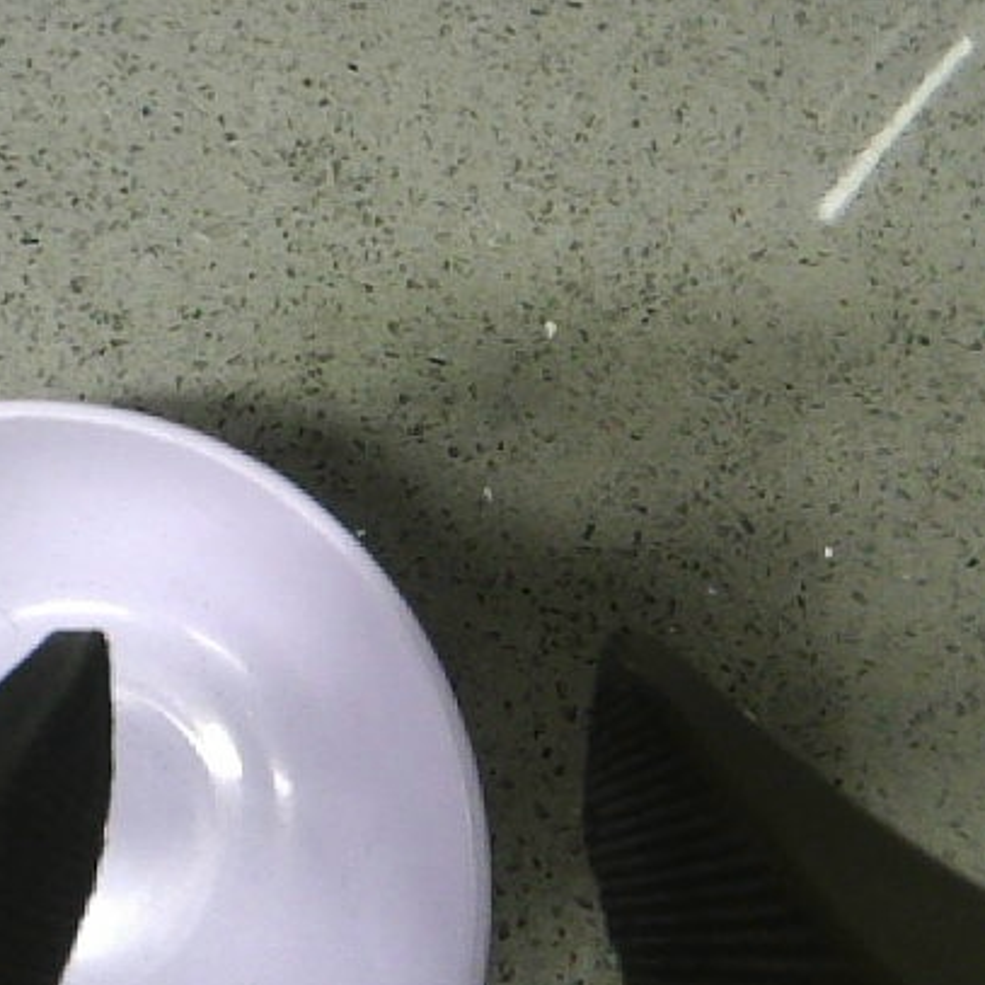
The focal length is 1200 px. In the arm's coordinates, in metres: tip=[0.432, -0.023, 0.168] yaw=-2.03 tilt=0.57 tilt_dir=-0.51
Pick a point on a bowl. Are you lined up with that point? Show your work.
Bowl: at (294, 884)
Where the gripper would land: (334, 702)
Offset right in the picture ≈ -0.005 m
Offset up in the picture ≈ -0.029 m
Picture right, in the arm's axes = (cos(yaw), sin(yaw)) = (cos(-2.03), sin(-2.03)) = (-0.443, -0.896)
Picture up, in the arm's axes = (-sin(yaw), cos(yaw)) = (0.896, -0.443)
Move = offset right · picture right + offset up · picture up = -0.005 · (-0.443, -0.896) + (-0.029) · (0.896, -0.443) = (-0.024, 0.017) m
New position = tip + move = (0.432, -0.023) + (-0.024, 0.017) = (0.408, -0.006) m
Distance to move = √((-0.024)² + 0.017²) = 0.029 m
Lined up (within 0.02 m)? 0.029 ≥ 0.02, so no
